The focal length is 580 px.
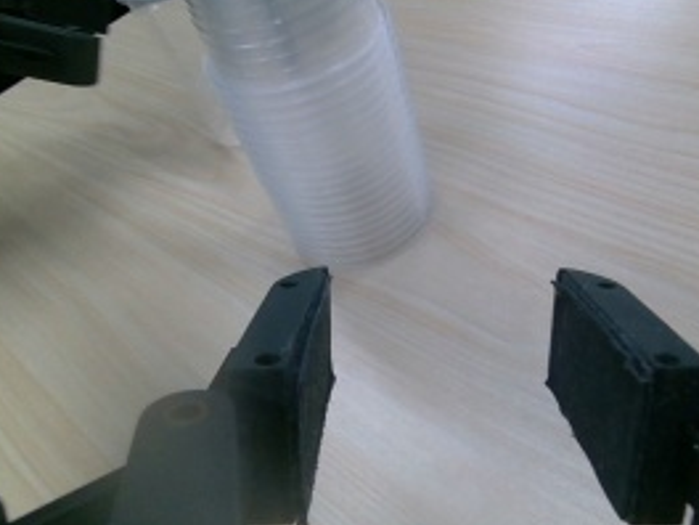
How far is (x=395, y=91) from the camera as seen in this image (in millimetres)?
214

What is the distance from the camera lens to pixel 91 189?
357 mm

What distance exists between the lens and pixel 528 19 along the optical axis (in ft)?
1.147

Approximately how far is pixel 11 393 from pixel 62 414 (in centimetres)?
3.5

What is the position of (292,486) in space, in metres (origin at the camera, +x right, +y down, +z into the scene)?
(-0.008, 0.031, 0.079)

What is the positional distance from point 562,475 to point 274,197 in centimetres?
15.3

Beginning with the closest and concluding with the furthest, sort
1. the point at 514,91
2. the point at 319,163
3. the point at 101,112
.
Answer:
1. the point at 319,163
2. the point at 514,91
3. the point at 101,112

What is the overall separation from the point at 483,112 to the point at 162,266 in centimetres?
18.2

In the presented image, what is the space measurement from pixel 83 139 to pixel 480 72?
10.46 inches

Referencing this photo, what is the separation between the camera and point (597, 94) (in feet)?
0.937

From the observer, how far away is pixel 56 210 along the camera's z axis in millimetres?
353

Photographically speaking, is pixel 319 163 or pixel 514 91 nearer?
pixel 319 163

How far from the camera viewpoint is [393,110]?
0.707ft

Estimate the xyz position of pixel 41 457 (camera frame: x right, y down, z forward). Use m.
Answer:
(-0.122, 0.078, 0.235)

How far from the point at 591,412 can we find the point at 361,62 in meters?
0.146

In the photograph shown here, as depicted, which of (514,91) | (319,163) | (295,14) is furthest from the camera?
(514,91)

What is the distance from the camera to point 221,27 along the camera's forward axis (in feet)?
0.621

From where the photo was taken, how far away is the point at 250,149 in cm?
22.7

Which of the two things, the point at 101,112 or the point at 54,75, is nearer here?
the point at 54,75

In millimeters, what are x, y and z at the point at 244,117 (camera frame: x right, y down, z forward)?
(-37, -51, 210)

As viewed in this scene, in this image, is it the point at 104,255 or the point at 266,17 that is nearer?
the point at 266,17

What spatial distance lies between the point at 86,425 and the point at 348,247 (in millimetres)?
129

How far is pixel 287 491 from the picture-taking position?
0.261 ft
